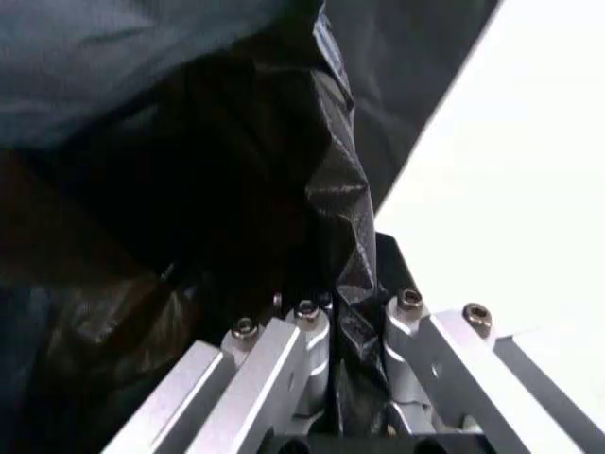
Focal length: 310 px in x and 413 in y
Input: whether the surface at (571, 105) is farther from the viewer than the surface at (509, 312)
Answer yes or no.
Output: no
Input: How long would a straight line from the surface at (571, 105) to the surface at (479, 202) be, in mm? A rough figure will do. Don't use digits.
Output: ninety-two millimetres
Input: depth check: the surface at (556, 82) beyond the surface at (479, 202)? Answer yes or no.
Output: no
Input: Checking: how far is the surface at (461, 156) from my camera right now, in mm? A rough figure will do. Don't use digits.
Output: two hundred ninety-six millimetres
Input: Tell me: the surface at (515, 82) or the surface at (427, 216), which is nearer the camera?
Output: the surface at (515, 82)
